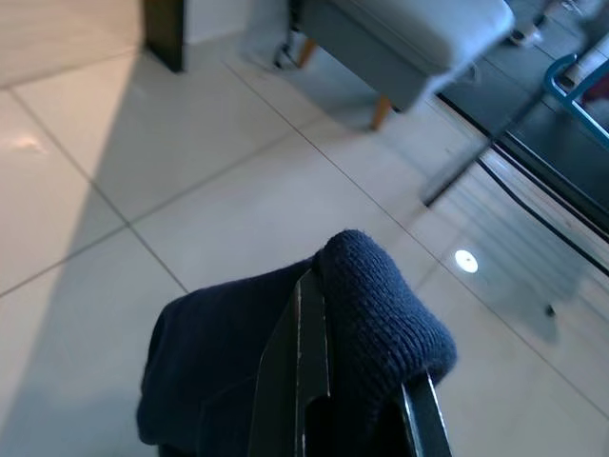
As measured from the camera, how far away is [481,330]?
3.084 feet

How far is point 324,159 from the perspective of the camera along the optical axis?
3.502ft

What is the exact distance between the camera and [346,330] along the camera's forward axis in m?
0.075

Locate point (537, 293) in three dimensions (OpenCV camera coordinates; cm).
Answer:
(63.1, 18.4, 104.3)

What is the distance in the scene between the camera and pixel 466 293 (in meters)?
0.981

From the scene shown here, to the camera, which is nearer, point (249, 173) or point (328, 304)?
point (328, 304)

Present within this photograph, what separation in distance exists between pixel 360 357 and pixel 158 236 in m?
0.833

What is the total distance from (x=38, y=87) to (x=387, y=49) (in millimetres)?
849

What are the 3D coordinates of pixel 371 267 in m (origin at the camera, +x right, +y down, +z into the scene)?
(0.015, 0.009, 0.088)

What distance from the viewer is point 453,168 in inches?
47.54

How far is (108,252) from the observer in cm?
79.1

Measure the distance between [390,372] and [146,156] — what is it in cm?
95.4

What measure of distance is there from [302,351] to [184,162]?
92.6 cm

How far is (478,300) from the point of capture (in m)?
0.980

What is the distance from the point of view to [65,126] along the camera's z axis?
890 millimetres

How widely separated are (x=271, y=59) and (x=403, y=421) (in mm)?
1292

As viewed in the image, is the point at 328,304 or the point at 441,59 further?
the point at 441,59

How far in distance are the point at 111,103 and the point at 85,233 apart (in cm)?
35.8

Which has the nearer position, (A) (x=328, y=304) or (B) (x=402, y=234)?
(A) (x=328, y=304)

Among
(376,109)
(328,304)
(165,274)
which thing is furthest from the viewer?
(376,109)

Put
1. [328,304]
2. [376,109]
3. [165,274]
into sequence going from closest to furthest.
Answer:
1. [328,304]
2. [165,274]
3. [376,109]

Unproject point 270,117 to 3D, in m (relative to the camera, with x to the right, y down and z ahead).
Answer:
(-0.098, -0.305, 1.089)

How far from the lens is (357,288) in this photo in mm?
82
